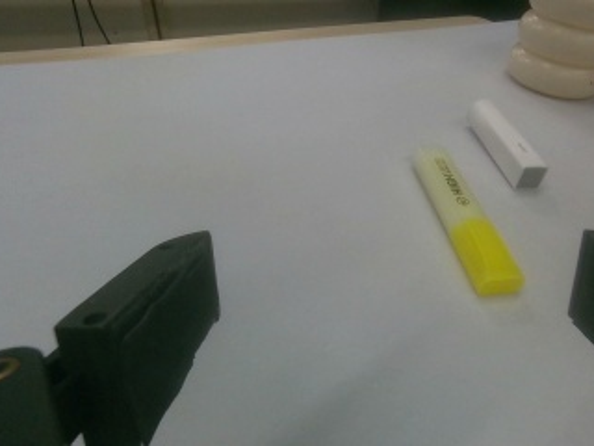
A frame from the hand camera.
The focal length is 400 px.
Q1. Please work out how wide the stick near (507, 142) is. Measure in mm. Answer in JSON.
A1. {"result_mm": 25}

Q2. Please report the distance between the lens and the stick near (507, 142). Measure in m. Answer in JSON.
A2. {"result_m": 0.278}

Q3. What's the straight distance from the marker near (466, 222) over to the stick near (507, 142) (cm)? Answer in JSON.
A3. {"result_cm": 9.4}

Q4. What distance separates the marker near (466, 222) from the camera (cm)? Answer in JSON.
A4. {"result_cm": 21.6}

